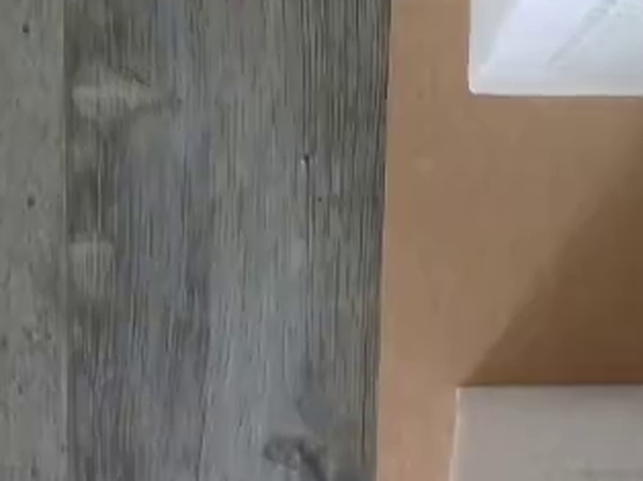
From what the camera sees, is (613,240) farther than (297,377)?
No

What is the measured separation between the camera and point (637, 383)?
0.289 m

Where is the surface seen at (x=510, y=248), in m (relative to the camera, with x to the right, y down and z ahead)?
(0.045, 0.002, 0.292)

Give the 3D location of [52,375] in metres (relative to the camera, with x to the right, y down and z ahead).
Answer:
(-0.078, 0.040, 0.369)

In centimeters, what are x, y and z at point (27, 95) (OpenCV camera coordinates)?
(-8.4, -4.1, 36.8)

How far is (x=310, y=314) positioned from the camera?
366 mm

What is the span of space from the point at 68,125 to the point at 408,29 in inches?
4.71

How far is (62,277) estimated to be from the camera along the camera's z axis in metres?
0.368

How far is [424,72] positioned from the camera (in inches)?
11.56

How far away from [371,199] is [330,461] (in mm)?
79

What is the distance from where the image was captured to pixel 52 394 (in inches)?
14.51

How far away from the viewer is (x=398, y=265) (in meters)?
0.294

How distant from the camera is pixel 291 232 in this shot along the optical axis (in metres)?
0.366

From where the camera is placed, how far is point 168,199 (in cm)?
36.7

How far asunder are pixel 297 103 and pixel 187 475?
115mm

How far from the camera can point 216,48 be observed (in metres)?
0.367

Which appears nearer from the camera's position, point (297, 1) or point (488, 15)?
point (488, 15)

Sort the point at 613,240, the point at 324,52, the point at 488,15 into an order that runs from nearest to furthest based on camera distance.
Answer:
the point at 488,15 → the point at 613,240 → the point at 324,52

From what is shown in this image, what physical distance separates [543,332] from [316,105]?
0.111m

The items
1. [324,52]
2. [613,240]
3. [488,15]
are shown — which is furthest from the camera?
[324,52]

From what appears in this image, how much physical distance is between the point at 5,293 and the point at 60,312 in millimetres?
16

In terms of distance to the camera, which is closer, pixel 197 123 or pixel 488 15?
pixel 488 15
